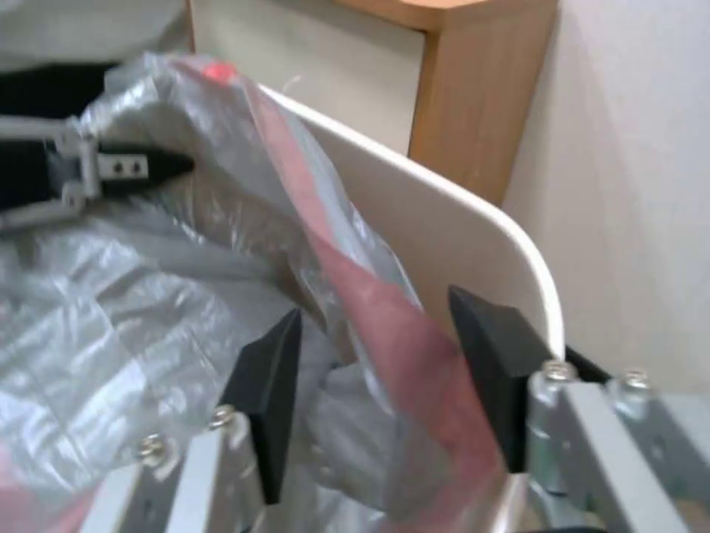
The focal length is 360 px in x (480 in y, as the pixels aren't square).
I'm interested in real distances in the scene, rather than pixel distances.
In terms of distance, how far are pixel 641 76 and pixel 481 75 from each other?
25.5 cm

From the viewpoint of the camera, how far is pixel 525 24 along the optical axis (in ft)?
1.323

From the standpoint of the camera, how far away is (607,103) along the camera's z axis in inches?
18.83

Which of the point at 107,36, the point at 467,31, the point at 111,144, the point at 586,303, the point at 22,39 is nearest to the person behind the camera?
the point at 111,144

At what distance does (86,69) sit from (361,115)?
0.386 meters

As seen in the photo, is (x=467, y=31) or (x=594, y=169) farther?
(x=594, y=169)

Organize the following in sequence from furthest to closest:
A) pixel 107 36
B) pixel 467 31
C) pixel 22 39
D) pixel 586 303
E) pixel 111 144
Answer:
pixel 586 303
pixel 107 36
pixel 22 39
pixel 467 31
pixel 111 144

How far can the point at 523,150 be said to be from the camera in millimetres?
569

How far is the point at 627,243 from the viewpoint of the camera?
20.26 inches

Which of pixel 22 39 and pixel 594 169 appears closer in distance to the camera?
pixel 22 39

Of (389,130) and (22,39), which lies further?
(22,39)

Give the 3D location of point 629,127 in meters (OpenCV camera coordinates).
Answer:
(0.365, -0.140, 0.470)

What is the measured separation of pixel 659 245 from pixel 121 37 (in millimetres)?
768

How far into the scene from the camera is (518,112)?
494mm

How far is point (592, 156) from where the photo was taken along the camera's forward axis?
1.673 feet

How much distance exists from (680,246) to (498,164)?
9.83 inches

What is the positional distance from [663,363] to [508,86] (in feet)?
1.327

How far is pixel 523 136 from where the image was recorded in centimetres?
56.1

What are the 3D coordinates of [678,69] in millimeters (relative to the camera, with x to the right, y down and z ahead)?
(386, -178, 423)

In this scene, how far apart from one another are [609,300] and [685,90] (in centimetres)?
23.8

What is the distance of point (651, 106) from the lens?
0.449 m

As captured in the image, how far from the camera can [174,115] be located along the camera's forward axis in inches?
8.07

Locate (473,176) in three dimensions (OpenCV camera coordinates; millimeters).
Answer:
(147, -86, 445)
